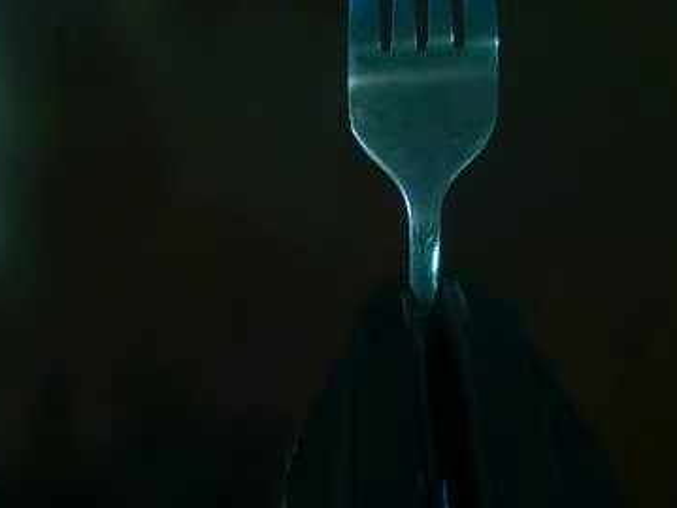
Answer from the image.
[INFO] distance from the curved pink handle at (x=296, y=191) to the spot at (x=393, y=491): Curved pink handle not visible.
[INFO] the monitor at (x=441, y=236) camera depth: Monitor not found.
